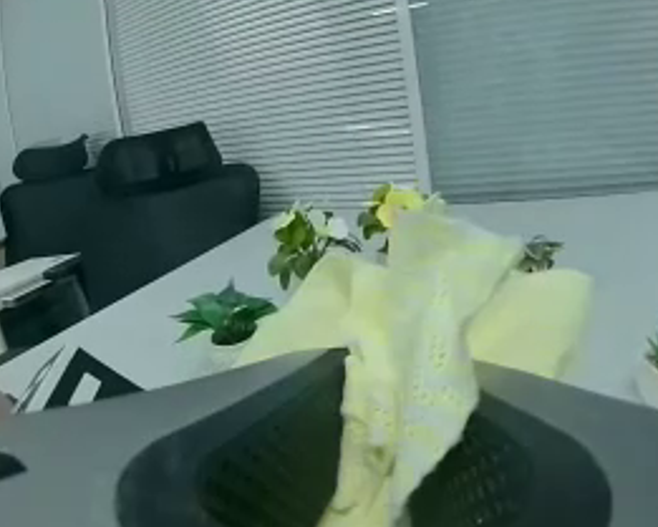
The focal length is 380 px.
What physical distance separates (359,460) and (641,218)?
73.2 centimetres

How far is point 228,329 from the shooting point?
41.5cm

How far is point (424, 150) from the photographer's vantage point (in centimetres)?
84.7

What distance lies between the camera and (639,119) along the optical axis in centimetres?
62.7

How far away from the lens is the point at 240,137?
3.512 feet

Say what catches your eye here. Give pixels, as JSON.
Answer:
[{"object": "cloth", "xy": [412, 326]}]

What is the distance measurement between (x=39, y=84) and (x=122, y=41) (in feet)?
2.392

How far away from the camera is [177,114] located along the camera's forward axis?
1.147 meters

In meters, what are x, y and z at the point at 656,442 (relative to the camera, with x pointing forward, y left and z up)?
(0.052, -0.054, -0.035)

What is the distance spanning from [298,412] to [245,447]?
0.062 feet

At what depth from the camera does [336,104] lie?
90.2 centimetres

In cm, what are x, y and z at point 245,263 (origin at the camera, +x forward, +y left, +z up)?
(75.3, 16.2, -0.3)

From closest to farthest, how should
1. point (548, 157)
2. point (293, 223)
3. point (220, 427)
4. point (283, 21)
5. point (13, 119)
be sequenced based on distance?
point (220, 427) < point (293, 223) < point (548, 157) < point (283, 21) < point (13, 119)

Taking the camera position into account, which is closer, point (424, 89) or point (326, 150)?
point (424, 89)

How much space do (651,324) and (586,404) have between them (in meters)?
0.404

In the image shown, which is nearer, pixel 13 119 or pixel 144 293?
pixel 144 293

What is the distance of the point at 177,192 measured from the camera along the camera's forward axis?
3.334 feet

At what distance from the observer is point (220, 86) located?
3.382 feet
